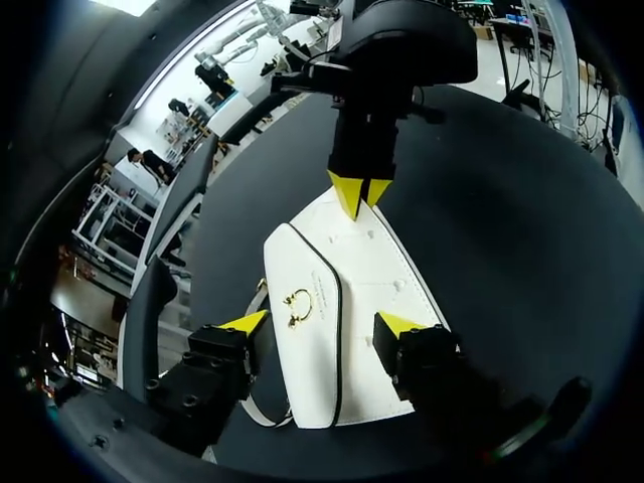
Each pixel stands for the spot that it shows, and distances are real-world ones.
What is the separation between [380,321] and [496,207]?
0.169 meters

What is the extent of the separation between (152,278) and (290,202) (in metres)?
0.917

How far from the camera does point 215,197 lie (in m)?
0.604

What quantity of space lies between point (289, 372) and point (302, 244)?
11.3 centimetres

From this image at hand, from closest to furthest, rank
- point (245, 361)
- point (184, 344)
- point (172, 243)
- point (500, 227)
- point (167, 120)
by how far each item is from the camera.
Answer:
point (245, 361) < point (500, 227) < point (172, 243) < point (184, 344) < point (167, 120)

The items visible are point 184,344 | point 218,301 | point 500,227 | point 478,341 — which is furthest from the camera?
point 184,344

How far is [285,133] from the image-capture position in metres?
0.533

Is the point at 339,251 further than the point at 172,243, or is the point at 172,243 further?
the point at 172,243

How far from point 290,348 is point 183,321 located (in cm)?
233.3

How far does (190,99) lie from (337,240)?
555.8 centimetres

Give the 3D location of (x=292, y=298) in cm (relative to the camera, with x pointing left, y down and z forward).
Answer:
(2.5, 4.9, 17.3)

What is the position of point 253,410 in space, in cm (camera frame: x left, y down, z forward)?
(8.1, 20.2, 18.3)

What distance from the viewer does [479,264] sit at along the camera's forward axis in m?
0.149

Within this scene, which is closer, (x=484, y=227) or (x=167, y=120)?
(x=484, y=227)

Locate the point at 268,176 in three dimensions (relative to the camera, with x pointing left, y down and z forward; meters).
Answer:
(0.119, -0.140, 0.448)

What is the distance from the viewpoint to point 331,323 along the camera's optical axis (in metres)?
0.140

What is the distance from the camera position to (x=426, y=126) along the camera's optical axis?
0.260m

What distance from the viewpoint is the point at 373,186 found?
0.167 metres

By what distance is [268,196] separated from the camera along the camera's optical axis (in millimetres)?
401

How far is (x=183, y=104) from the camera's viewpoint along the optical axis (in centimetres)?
330.1

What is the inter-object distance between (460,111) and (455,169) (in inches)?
5.35

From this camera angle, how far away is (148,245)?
1.241 metres

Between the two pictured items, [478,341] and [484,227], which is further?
[484,227]
